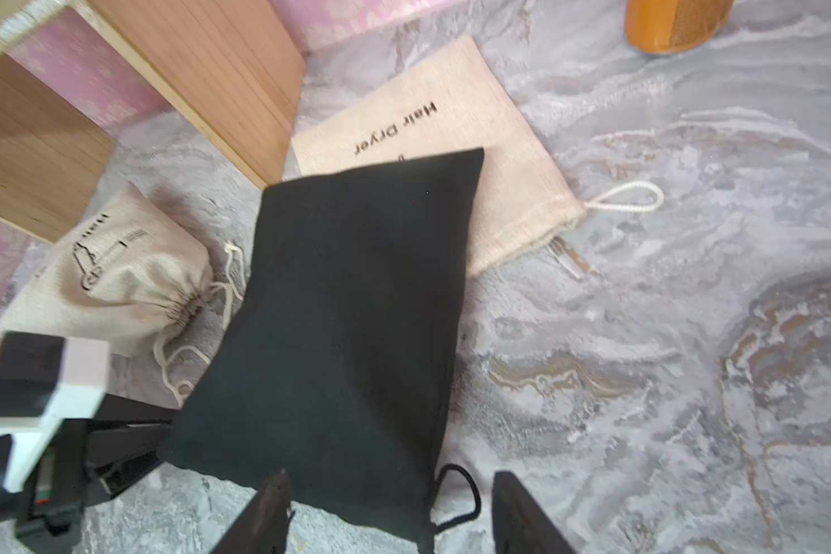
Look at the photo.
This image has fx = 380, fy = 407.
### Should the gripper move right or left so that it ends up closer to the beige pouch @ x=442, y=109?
right

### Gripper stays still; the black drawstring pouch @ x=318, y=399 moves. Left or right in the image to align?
right

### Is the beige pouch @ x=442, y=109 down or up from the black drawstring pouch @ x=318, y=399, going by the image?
up

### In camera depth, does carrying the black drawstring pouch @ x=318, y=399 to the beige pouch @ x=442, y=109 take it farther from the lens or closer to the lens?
farther

